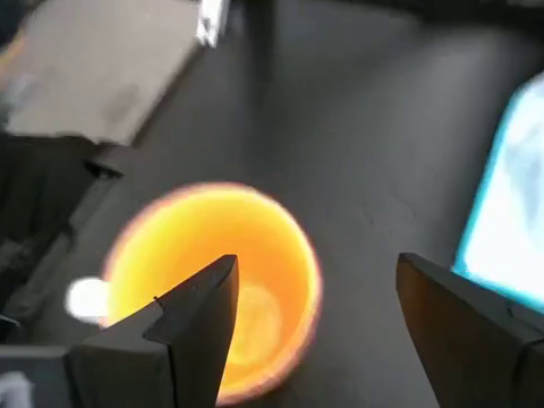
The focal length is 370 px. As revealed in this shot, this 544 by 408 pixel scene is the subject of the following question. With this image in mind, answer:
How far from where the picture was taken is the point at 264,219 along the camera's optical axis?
162 mm

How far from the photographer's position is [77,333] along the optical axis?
0.805 ft

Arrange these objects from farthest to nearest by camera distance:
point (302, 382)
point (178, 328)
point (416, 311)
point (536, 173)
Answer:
point (536, 173)
point (302, 382)
point (416, 311)
point (178, 328)

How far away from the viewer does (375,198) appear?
0.27 meters

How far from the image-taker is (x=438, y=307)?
81mm

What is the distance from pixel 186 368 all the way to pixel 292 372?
0.575 ft

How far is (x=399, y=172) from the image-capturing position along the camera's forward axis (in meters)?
0.28

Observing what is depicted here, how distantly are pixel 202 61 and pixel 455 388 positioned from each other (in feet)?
1.16

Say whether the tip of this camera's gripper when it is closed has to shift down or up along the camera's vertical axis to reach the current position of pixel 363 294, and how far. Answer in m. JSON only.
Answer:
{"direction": "down", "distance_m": 0.040}

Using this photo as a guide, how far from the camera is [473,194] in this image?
267 millimetres

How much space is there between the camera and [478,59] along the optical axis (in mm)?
331

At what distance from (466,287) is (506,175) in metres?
0.22

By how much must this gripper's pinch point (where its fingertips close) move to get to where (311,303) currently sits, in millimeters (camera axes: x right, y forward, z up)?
(2, 31, -18)

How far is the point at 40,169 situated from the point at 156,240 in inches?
20.86

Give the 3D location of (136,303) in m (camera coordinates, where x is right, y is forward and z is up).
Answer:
(-0.054, 0.149, -0.040)

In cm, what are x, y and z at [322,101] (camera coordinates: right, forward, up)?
(4.4, 32.3, 9.0)

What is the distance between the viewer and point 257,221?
16.4 cm

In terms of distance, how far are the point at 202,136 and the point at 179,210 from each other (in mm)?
165

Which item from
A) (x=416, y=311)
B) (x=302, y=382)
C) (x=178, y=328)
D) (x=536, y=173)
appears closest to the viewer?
(x=178, y=328)

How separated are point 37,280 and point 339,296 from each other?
208mm

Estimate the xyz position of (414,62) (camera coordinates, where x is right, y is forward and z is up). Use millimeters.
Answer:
(131, 335, 130)

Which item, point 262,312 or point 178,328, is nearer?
point 178,328

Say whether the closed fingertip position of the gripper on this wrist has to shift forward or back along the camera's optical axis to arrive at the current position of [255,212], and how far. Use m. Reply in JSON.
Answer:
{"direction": "forward", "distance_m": 0.054}

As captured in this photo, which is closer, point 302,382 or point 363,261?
point 302,382

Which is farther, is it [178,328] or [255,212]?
[255,212]

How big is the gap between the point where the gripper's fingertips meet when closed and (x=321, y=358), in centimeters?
13.9

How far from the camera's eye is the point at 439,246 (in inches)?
9.87
